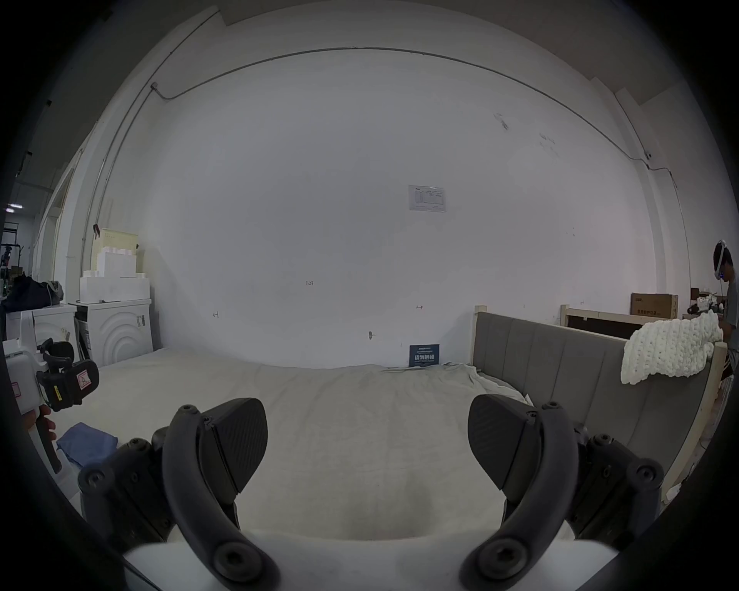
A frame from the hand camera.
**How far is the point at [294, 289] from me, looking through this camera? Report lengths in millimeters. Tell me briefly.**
The camera is separated from the point at [294, 289] by 1185 millimeters.

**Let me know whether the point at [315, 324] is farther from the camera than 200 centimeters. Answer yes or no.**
no

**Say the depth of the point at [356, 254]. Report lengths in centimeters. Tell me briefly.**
Measured from the camera, the point at [356, 254] is 119.1 centimeters away.

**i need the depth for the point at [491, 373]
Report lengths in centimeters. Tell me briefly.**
Along the camera's viewing axis, the point at [491, 373] is 87.4 centimeters out.

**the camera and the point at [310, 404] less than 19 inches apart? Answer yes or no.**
no

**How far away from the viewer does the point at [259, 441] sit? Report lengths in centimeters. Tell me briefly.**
In camera coordinates, the point at [259, 441] has a depth of 8.2 centimeters.

